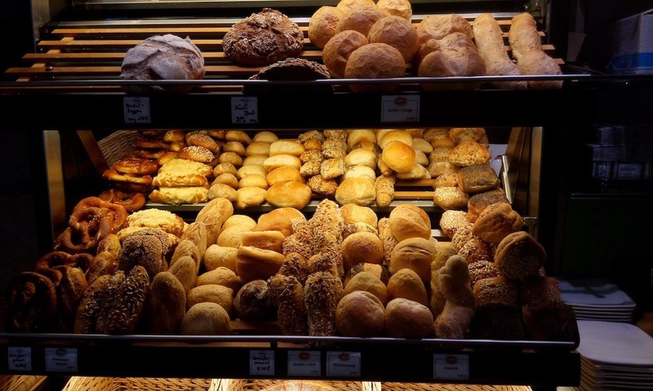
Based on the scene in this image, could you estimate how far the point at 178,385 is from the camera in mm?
1943

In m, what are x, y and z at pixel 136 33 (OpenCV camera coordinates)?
(-0.77, -0.65, 2.03)

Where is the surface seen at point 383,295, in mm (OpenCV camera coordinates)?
(175, 308, 1541)

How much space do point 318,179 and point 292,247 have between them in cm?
54

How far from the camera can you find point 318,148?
240 cm

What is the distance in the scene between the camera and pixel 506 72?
5.27 ft

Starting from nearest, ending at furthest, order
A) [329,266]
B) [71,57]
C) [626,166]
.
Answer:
[329,266] → [71,57] → [626,166]

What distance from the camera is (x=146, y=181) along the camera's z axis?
223 cm

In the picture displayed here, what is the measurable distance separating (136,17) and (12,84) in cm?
86

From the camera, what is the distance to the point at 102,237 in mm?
1948

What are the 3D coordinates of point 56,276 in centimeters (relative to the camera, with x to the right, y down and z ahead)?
(-89, 27, 166)

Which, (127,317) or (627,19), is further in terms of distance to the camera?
(627,19)

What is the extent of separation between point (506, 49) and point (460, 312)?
3.19 feet

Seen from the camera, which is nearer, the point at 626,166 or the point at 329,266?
the point at 329,266

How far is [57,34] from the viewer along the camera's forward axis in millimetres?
2053

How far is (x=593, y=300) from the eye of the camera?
229 centimetres

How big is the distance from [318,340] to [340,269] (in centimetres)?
37

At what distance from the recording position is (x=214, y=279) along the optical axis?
1715 mm

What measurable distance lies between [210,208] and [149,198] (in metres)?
0.36

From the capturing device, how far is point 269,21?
188 cm

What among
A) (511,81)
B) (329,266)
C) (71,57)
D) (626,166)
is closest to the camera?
(511,81)

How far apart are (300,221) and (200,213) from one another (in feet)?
1.42
